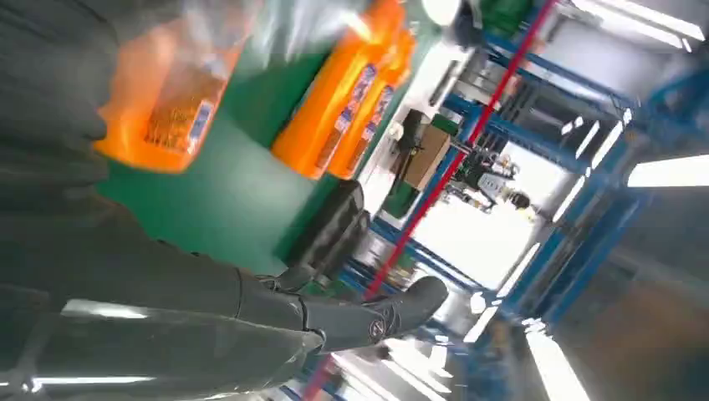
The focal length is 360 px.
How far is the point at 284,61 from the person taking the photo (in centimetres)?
42.7

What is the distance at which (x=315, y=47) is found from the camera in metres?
0.46

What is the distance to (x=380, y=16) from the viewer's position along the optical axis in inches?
18.00

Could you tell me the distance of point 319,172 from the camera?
1.678 feet
